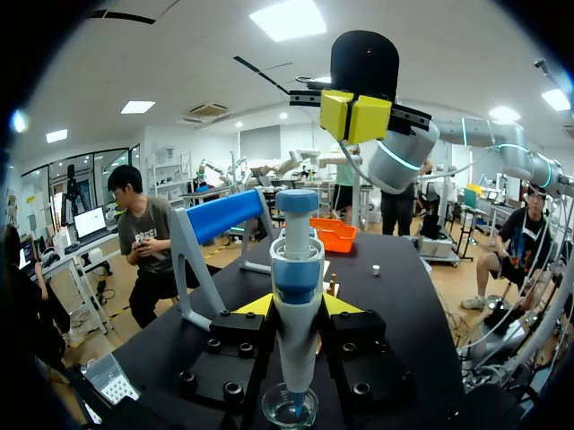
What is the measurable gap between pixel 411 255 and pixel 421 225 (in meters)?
2.05

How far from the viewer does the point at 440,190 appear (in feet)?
8.02

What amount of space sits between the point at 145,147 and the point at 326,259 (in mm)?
4874

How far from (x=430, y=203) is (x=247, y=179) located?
13.763 feet

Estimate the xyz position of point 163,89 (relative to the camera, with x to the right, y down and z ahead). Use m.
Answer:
(-2.080, -2.125, 1.848)

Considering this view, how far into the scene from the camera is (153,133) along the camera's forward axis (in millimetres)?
3280

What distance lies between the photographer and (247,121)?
469.6cm

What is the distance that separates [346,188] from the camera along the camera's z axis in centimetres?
264.3

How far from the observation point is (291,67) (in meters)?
2.05

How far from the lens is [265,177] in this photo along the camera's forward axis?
273.6 centimetres

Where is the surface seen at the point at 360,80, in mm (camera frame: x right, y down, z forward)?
(62, -140, 137)

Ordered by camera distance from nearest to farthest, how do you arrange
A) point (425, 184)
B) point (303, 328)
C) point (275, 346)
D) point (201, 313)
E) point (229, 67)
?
point (303, 328) → point (275, 346) → point (201, 313) → point (229, 67) → point (425, 184)

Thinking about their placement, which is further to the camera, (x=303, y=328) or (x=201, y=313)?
(x=201, y=313)

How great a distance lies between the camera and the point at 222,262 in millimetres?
2234

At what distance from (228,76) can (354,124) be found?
10.308ft

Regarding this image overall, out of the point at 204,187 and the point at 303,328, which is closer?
the point at 303,328

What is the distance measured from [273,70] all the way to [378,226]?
325.2 cm

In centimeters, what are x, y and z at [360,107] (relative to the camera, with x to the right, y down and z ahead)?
(3.1, -5.7, 7.5)

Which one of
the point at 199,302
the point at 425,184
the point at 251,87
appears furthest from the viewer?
the point at 425,184

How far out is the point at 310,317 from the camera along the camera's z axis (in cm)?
10.0

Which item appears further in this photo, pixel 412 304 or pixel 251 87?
pixel 251 87

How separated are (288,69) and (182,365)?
3.15 meters

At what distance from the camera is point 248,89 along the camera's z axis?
269.3 cm
